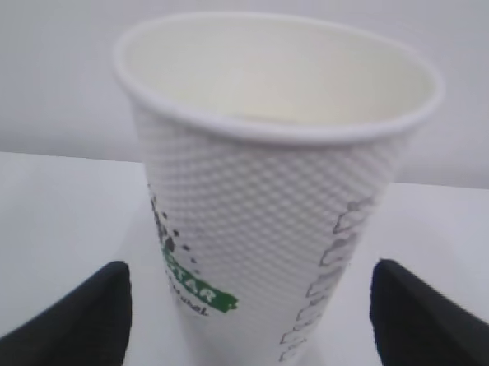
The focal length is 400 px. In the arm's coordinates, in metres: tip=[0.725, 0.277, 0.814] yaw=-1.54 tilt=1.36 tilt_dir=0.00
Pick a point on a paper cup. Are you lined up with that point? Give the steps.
Paper cup: pixel (268, 206)
Spot straight below the gripper: (239, 350)
Error right in the picture ≈ -0.001 m
Error up in the picture ≈ -0.016 m (as if seen from straight overhead; perspective puts the point's pixel above the landing spot)
Picture right, in the arm's axes = (cos(yaw), sin(yaw)) = (cos(-1.54), sin(-1.54)) = (0.031, -1.000)
Picture up, in the arm's axes = (-sin(yaw), cos(yaw)) = (1.000, 0.031)
Move = error right × picture right + error up × picture up = -0.001 × (0.031, -1.000) + (-0.016) × (1.000, 0.031) = (-0.016, 0.001) m
Target = tip + move = (0.725, 0.277) + (-0.016, 0.001) = (0.709, 0.278) m
Length of the move = √((-0.016)² + 0.001²) = 0.016 m
Lined up (within 0.02 m)? 0.016 < 0.02, so yes
